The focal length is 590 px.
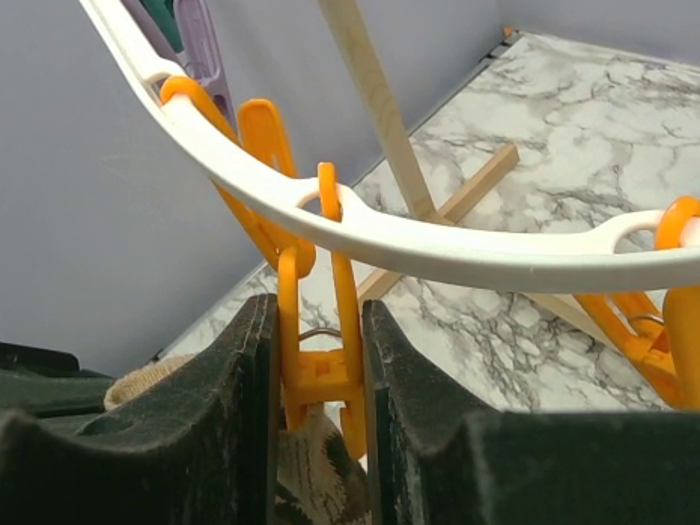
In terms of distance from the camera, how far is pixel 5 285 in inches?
23.41

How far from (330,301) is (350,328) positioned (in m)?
0.511

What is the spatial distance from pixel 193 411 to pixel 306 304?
0.582 metres

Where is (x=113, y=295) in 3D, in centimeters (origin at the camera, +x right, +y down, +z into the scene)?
(-27.1, 3.8, 67.4)

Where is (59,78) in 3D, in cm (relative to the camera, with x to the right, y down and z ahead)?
(-26.9, -17.0, 53.3)

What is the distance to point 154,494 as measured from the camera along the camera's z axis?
0.176 ft

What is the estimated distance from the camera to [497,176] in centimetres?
65.3

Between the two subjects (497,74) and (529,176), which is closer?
(529,176)

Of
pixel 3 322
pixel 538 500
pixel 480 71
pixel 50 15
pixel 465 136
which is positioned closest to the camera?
pixel 538 500

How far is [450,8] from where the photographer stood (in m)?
0.770

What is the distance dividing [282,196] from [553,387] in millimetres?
436

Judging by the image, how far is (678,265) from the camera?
3.95 inches

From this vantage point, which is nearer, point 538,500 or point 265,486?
point 538,500

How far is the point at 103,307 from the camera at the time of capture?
2.210 feet

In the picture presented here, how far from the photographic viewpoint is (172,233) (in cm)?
67.9

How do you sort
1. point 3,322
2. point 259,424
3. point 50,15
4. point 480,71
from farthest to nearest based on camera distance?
1. point 480,71
2. point 3,322
3. point 50,15
4. point 259,424

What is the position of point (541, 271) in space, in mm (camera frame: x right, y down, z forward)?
(34, 2, 105)

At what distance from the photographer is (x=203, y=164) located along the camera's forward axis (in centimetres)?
13.3

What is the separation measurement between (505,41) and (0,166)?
0.657 m

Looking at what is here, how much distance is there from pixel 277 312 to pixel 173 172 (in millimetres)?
551

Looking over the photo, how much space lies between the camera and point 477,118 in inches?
28.89

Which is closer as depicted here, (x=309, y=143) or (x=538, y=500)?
(x=538, y=500)

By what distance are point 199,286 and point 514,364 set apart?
1.309ft
